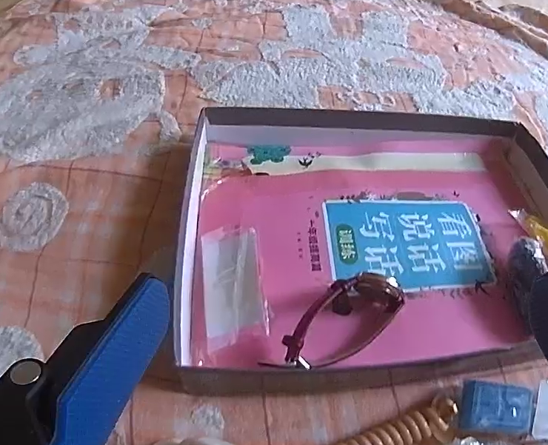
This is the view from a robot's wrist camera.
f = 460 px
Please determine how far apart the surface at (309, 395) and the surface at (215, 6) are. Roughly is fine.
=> 54cm.
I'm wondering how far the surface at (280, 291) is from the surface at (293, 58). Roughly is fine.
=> 31cm.
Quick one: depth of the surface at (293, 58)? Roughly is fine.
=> 51cm.
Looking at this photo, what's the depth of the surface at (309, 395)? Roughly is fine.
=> 26cm.
